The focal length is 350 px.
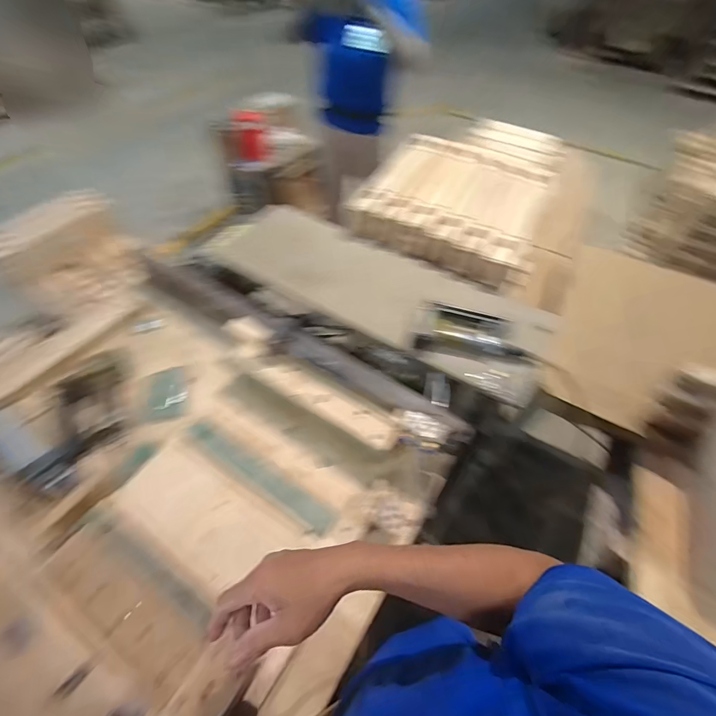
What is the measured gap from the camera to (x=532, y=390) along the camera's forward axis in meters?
0.86

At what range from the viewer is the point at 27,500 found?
25.19 inches

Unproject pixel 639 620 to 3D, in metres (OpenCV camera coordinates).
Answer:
(0.185, 0.172, 0.223)

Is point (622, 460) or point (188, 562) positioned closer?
point (188, 562)

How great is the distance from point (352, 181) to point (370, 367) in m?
1.32

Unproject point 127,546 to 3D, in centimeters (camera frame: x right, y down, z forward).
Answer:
(-38.8, 31.8, 58.2)

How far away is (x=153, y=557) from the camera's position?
1.890 ft

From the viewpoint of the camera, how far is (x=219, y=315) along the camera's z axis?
0.91 m

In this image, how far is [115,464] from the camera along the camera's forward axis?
686mm

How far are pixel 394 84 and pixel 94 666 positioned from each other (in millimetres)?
1864

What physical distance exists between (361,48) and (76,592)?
1784 millimetres

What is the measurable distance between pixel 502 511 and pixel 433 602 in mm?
1175

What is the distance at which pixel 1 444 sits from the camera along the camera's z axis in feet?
2.24

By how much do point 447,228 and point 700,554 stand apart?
839mm

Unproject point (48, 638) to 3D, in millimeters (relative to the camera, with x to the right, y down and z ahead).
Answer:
(-410, 372, 456)

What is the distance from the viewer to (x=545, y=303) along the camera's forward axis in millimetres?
1106

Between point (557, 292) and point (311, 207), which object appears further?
point (311, 207)

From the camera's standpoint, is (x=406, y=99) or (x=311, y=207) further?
(x=311, y=207)

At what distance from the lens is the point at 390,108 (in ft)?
4.93

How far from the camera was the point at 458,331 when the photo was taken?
72.3 cm

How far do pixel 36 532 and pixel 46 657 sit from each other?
0.21 metres

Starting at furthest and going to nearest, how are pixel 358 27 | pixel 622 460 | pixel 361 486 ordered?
pixel 358 27 → pixel 622 460 → pixel 361 486

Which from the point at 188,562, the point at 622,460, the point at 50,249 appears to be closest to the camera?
the point at 188,562
